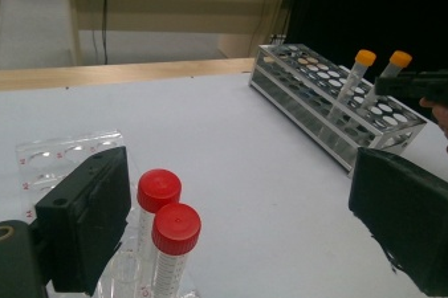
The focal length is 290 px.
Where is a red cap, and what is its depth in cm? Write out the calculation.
Pixel: (176, 227)
Edge pixels: (176, 203), (176, 254)
Apparent span = 254 - 203 = 51 px
Actual span ≈ 2.2 cm
Depth = focal length * actual span / apparent span = 290 * 2.2 / 51 = 12.5 cm
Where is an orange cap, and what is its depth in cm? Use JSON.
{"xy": [400, 58], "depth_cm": 33.8}
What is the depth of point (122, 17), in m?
1.430
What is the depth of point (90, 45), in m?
1.512
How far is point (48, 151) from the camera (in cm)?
21.5
